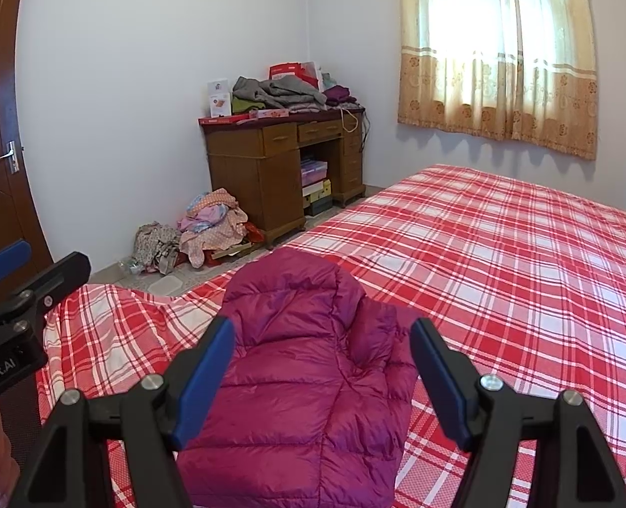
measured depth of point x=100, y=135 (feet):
4.6
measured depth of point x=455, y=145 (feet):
6.8
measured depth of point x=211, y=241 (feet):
5.9
